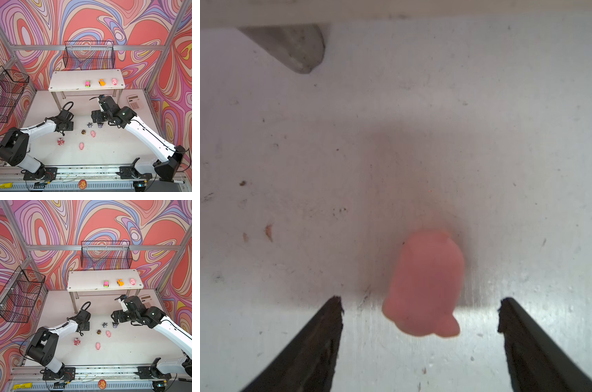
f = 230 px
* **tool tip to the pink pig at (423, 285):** 1.0 centimeters
